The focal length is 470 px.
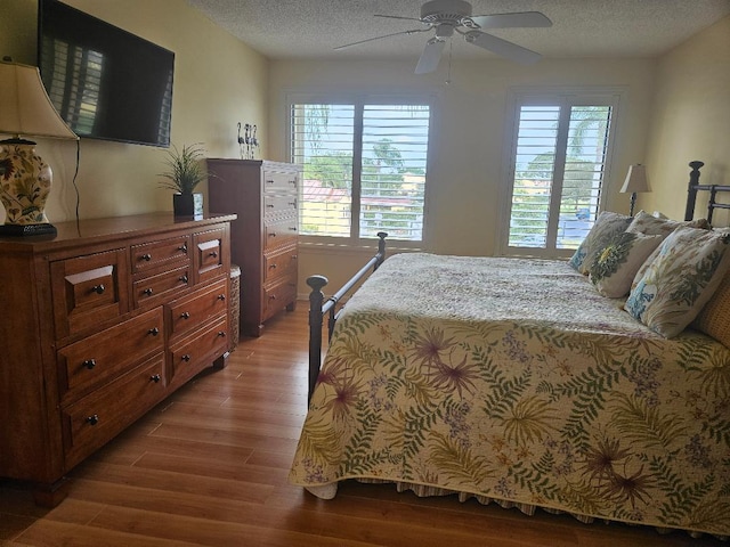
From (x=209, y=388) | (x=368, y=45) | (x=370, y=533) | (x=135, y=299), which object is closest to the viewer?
(x=370, y=533)

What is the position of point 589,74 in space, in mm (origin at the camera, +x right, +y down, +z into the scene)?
(2119, -1881, 4477)

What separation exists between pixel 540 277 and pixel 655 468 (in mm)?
1357

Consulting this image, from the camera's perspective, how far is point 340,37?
4051 millimetres

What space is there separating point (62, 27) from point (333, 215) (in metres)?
3.10

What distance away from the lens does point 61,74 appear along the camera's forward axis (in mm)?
2316

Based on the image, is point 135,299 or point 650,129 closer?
point 135,299

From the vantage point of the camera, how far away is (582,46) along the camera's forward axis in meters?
4.10

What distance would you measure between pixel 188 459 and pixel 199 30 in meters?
3.13

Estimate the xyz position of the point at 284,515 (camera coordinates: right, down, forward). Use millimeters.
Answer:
(-321, 968, 1891)

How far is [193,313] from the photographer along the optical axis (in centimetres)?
283

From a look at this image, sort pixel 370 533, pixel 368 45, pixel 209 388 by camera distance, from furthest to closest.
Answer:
pixel 368 45, pixel 209 388, pixel 370 533

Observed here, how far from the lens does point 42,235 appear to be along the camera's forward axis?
75.4 inches

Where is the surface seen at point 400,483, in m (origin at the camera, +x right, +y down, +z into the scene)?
(0.15, 0.90, 2.04)

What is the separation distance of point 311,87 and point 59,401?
13.1ft

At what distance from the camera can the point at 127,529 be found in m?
1.79

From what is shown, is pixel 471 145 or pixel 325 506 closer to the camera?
pixel 325 506

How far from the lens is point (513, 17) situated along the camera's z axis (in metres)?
2.39

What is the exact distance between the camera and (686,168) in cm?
374

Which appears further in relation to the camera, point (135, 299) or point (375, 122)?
point (375, 122)

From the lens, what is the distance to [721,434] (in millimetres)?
1770

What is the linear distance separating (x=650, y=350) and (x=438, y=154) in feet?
11.2

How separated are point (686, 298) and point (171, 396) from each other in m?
2.74
